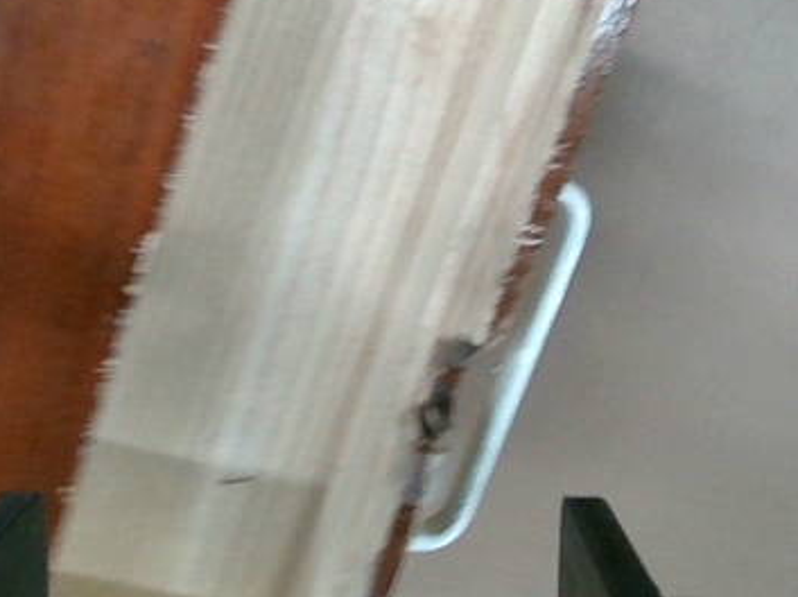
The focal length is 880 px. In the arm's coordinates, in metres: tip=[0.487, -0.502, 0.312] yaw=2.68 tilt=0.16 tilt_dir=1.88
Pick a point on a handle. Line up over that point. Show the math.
Handle: at (523, 347)
Where the gripper would land: (276, 266)
Error right in the image ≈ 0.096 m
Error up in the image ≈ -0.031 m
Image right, in the arm's axes = (cos(yaw), sin(yaw)) = (cos(2.68), sin(2.68)) = (-0.895, 0.445)
Image up, in the arm's axes = (-sin(yaw), cos(yaw)) = (-0.445, -0.895)
Move = error right × image right + error up × image up = 0.096 × (-0.895, 0.445) + (-0.031) × (-0.445, -0.895) = (-0.072, 0.070) m
Goal = tip + move = (0.487, -0.502) + (-0.072, 0.070) = (0.415, -0.432) m
Distance to move = √((-0.072)² + 0.070²) = 0.100 m
Lined up already (within 0.02 m)? 0.100 ≥ 0.02, so no
